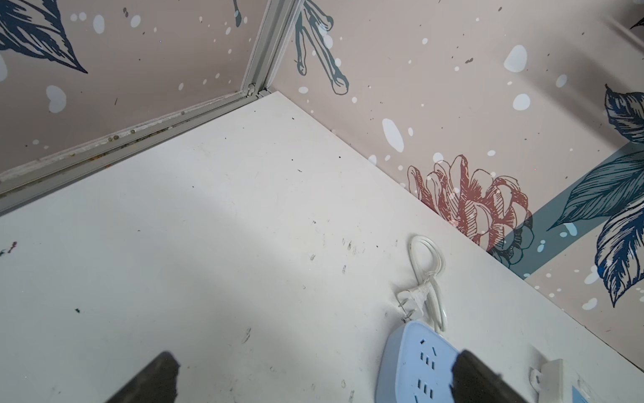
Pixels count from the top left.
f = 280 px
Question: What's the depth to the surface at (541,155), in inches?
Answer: The range from the camera to the surface at (541,155) is 18.8 in.

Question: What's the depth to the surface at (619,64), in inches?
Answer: The range from the camera to the surface at (619,64) is 15.7 in.

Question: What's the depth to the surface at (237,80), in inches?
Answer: The range from the camera to the surface at (237,80) is 20.6 in.

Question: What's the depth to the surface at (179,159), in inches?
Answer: The range from the camera to the surface at (179,159) is 11.9 in.

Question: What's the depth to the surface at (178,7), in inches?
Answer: The range from the camera to the surface at (178,7) is 12.6 in.

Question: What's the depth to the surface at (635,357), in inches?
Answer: The range from the camera to the surface at (635,357) is 22.4 in.

